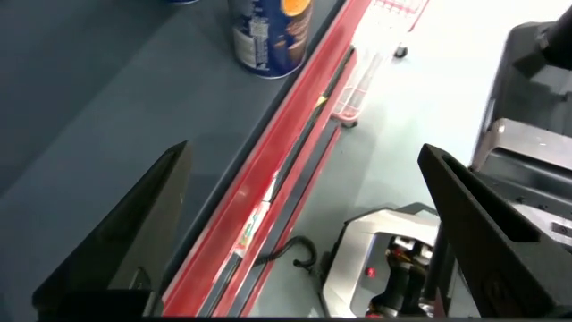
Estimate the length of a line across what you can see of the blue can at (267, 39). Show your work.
Actual size ≈ 6.2 cm
Opposite edges: (234, 39), (307, 39)
Size in the image = 307 - 234 = 73 px
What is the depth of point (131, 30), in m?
0.29
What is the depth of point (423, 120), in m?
1.36
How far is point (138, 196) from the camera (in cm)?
9.2
